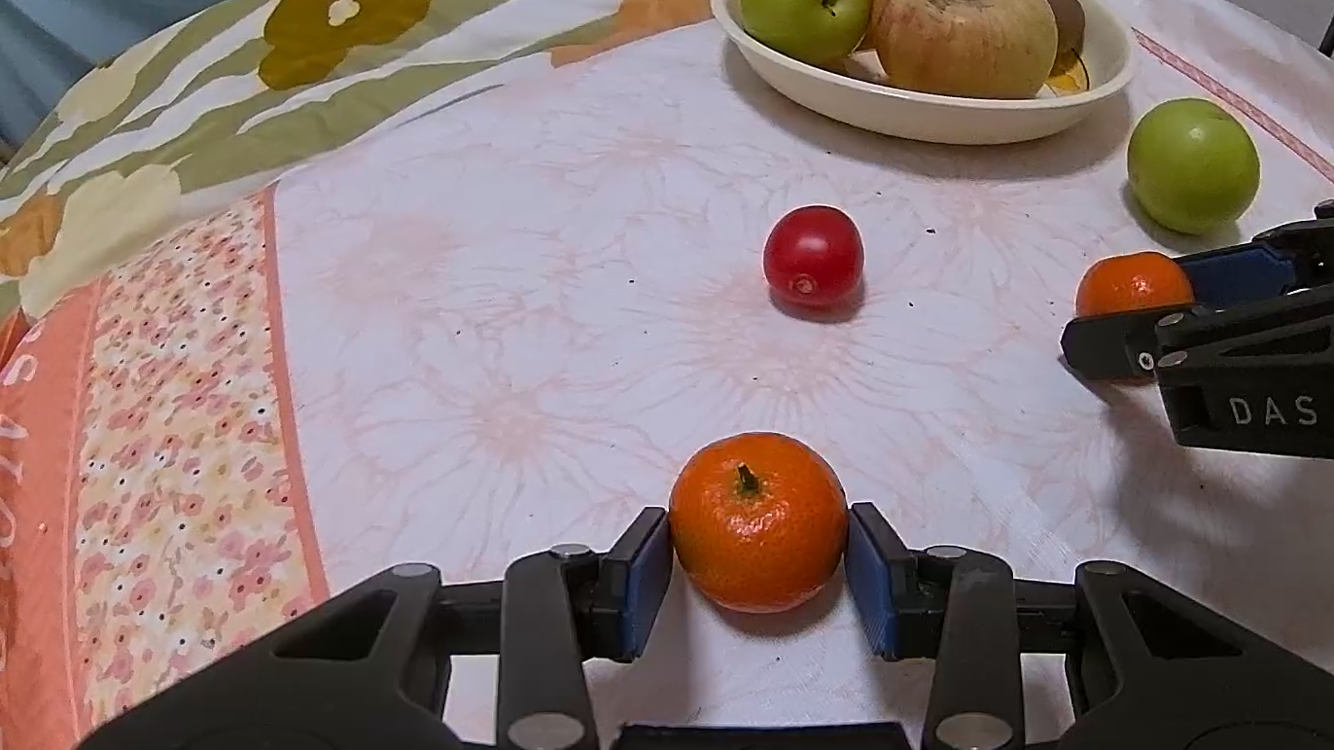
Would pushing the orange at (758, 511) toward the large apple at (964, 23) send it rightward in this image? yes
Would the orange at (758, 511) need a longer hook than the large apple at (964, 23) to pull it in to the camera? no
If a scanner read this picture from top to bottom, which of the orange at (758, 511) or the large apple at (964, 23) would get scanned last? the orange
Sweeping the gripper from the image's right edge toward its left edge, which object does it meet first, the orange at (758, 511) or the green apple at (1190, 156)? the green apple
With focus locked on the green apple at (1190, 156), does the orange at (758, 511) sit in front of the focus or behind the focus? in front of the focus
Sorting the orange at (758, 511) and the green apple at (1190, 156) by pixel row counted from the top, smallest first, which ends up first in the list: the orange at (758, 511) or the green apple at (1190, 156)? the green apple
